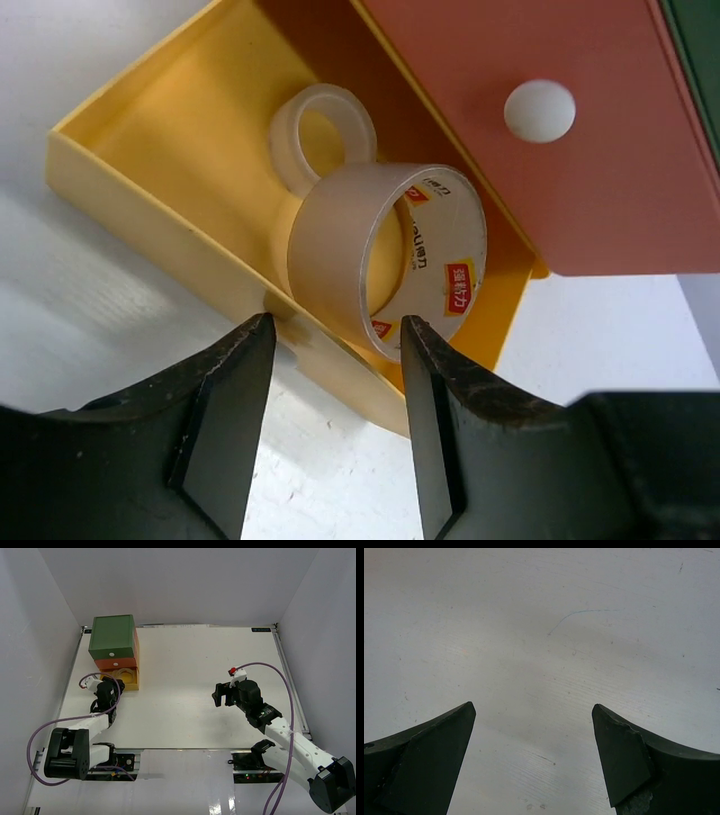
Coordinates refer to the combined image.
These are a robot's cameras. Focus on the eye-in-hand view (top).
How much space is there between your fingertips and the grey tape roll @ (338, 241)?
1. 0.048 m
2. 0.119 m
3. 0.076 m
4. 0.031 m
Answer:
4
